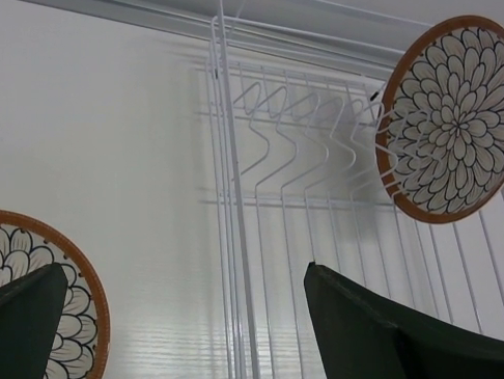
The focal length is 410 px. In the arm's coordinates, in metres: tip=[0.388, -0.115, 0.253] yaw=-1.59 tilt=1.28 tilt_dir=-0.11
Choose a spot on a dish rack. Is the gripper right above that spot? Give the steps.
Dish rack: at (297, 115)
Where the gripper would land: (113, 339)
Error right in the image ≈ 0.211 m
Error up in the image ≈ 0.284 m
Image right, in the arm's axes = (cos(yaw), sin(yaw)) = (cos(-1.59), sin(-1.59)) = (-0.019, -1.000)
Image up, in the arm's axes = (-sin(yaw), cos(yaw)) = (1.000, -0.019)
Move = error right × image right + error up × image up = 0.211 × (-0.019, -1.000) + 0.284 × (1.000, -0.019) = (0.280, -0.216) m
New position = tip + move = (0.388, -0.115) + (0.280, -0.216) = (0.668, -0.331) m
Distance to move = √(0.280² + (-0.216)²) = 0.354 m
Lined up (within 0.02 m)? 0.354 ≥ 0.02, so no
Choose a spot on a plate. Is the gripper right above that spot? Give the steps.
Plate: at (453, 123)
Where the gripper would land: (113, 339)
Error right in the image ≈ 0.299 m
Error up in the image ≈ 0.200 m
Image right, in the arm's axes = (cos(yaw), sin(yaw)) = (cos(-1.59), sin(-1.59)) = (-0.019, -1.000)
Image up, in the arm's axes = (-sin(yaw), cos(yaw)) = (1.000, -0.019)
Move = error right × image right + error up × image up = 0.299 × (-0.019, -1.000) + 0.200 × (1.000, -0.019) = (0.194, -0.303) m
New position = tip + move = (0.388, -0.115) + (0.194, -0.303) = (0.582, -0.418) m
Distance to move = √(0.194² + (-0.303)²) = 0.360 m
Lined up (within 0.02 m)? 0.360 ≥ 0.02, so no
